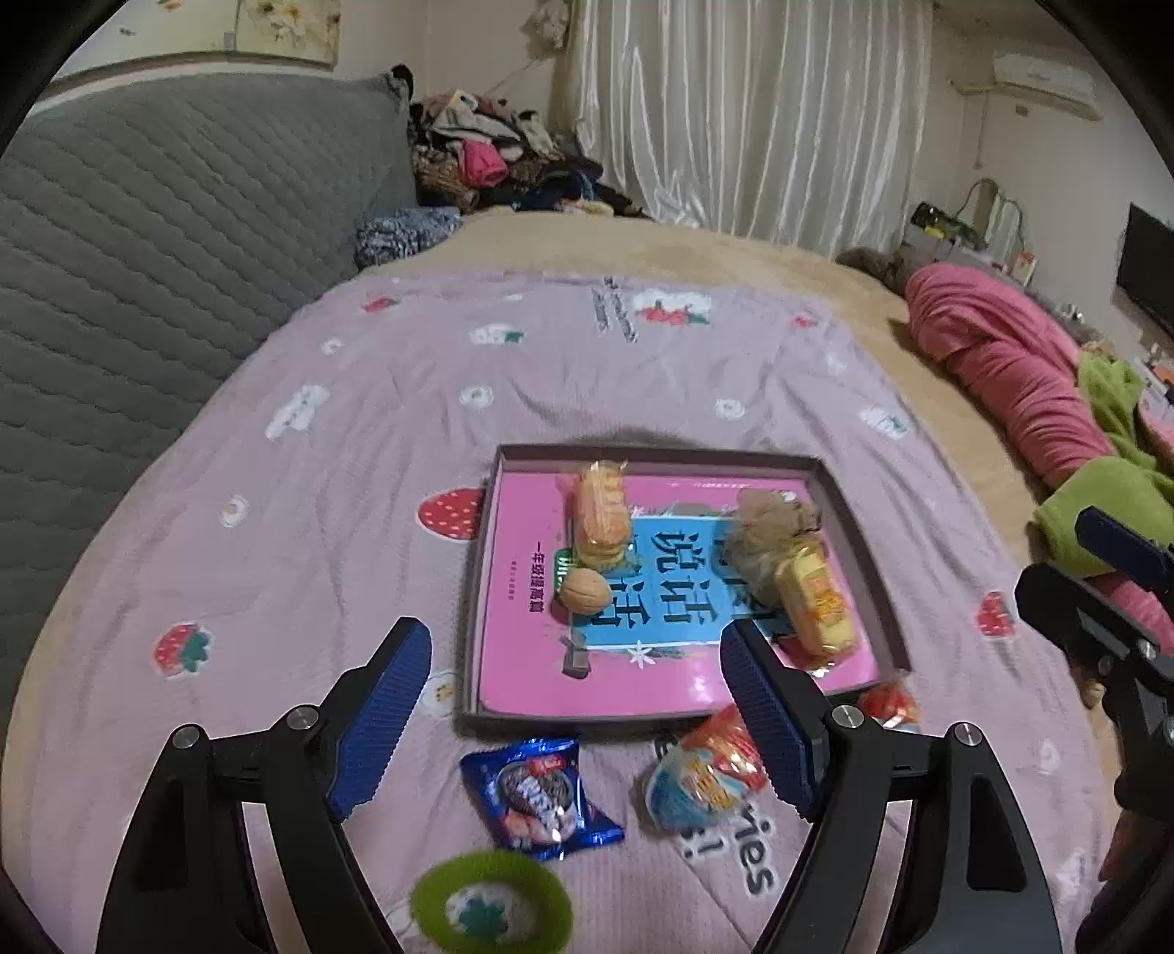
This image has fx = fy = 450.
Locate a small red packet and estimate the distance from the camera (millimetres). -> (888, 705), 204 mm
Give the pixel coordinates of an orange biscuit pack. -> (602, 514)
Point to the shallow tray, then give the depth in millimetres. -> (852, 533), 338 mm
